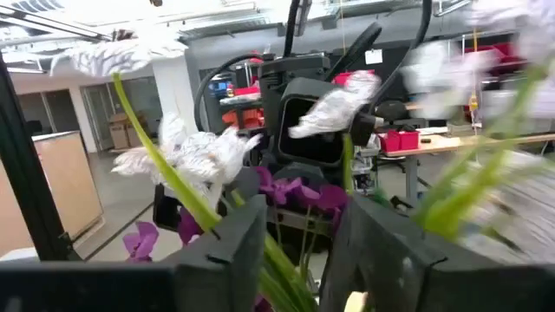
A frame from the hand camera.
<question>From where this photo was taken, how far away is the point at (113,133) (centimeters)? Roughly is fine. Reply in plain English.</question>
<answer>The image puts the point at (113,133) at a depth of 476 cm.</answer>
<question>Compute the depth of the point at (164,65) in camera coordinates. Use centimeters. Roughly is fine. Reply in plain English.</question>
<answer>Looking through the camera, the point at (164,65) is about 479 cm away.</answer>
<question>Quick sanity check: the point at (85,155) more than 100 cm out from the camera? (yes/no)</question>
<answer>yes</answer>
